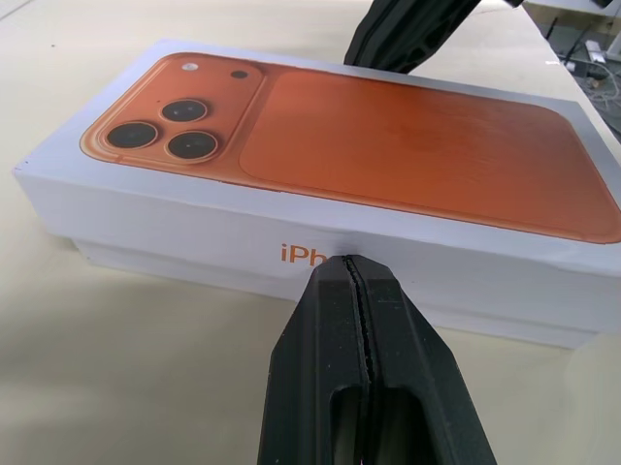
### What is the depth value of the orange lettering at [302, 255]? Give it in cm. Just the number.
10.1

### Does the white box at [175, 218] lie beyond 7 cm of the camera?
yes

### The spot at pixel [363, 139]: how much farther than the spot at pixel [548, 248]? Give it in cm. Just the number.
2.6

### From where this photo was taken, how far away is the spot at pixel [240, 215]? Give it in cm. Just the number.
9.4

### I'd like the distance from the camera to the spot at pixel [327, 234]. Give it in cm. Just the number.
9.3

